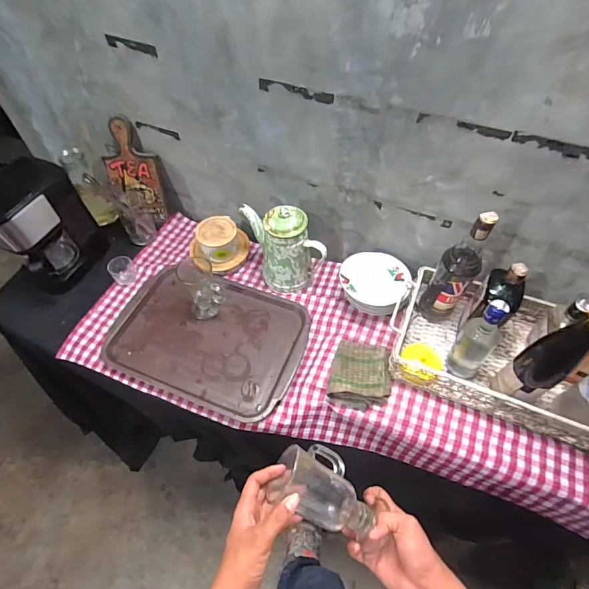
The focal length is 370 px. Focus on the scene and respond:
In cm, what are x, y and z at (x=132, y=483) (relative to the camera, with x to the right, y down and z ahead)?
(-59.8, 69.9, 137.3)

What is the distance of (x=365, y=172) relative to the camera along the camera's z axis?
0.76 m

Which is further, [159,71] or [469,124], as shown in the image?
[159,71]

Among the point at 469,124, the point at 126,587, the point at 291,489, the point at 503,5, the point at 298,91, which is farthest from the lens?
the point at 126,587

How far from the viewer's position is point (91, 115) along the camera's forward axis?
1018mm

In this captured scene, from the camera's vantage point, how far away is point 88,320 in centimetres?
91.9

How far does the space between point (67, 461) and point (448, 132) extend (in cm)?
162.3

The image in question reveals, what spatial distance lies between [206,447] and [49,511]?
56.1cm

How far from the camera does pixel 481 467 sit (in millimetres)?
689

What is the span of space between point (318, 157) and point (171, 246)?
51.6 cm

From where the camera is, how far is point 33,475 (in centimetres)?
139.4

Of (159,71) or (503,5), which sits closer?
(503,5)

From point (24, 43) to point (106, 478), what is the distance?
1.38 meters

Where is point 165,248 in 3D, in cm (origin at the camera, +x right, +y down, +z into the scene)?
(-36.6, -13.2, 105.8)

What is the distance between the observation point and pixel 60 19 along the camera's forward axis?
31.46 inches

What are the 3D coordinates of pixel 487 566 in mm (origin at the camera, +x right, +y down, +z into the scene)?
(611, 863, 1180)

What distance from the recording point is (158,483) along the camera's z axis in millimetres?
1349

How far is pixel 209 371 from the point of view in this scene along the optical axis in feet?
2.70

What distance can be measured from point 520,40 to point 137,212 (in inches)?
35.91

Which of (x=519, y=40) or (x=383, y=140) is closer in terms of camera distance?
(x=519, y=40)

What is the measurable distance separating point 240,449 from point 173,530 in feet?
1.10

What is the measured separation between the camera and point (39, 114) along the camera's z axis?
110.0 centimetres

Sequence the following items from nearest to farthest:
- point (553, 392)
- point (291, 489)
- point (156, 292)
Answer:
1. point (291, 489)
2. point (553, 392)
3. point (156, 292)
